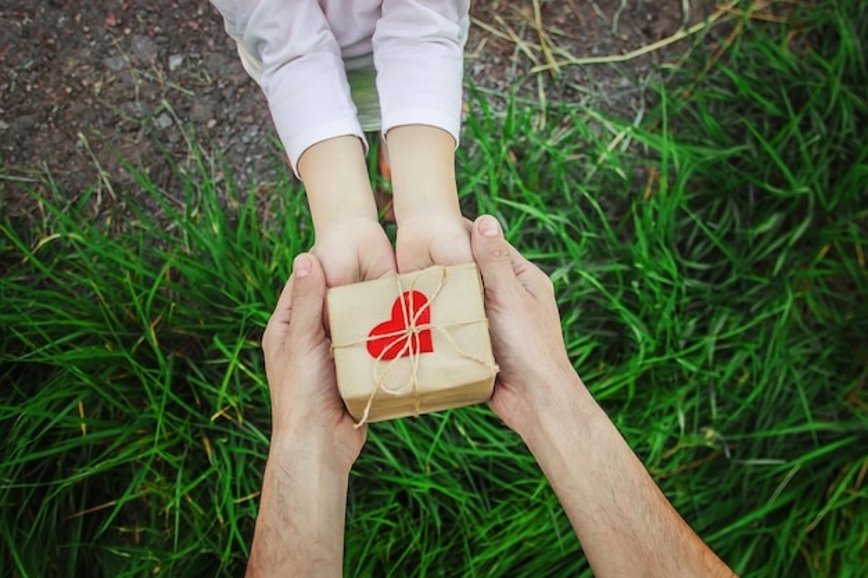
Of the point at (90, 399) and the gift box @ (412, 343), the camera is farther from the point at (90, 399).
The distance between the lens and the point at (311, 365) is 82.4 cm.
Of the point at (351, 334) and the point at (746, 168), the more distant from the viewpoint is the point at (746, 168).
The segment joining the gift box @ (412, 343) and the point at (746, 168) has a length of 54.7 cm.
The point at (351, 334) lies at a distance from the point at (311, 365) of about 6.3 cm.
